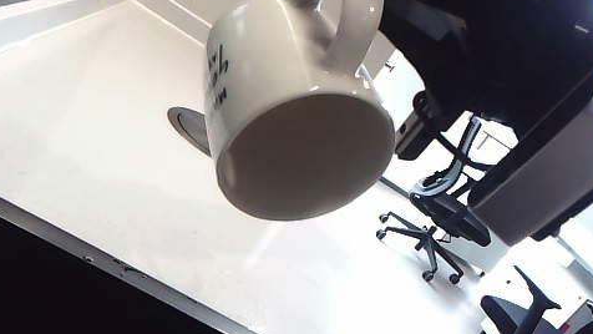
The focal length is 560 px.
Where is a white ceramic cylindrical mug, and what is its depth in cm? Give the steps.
Pixel: (298, 124)
Endpoints: (205, 98), (373, 85)
Span in pixels = √((373 − 205)² + (98 − 85)²) = 169 px
Actual span ≈ 8.7 cm
Depth = focal length × actual span ÷ span in pixels = 560 × 8.7 ÷ 169 = 28.8 cm
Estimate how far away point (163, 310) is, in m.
0.46
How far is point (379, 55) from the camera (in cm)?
139.0
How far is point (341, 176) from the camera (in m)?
0.31
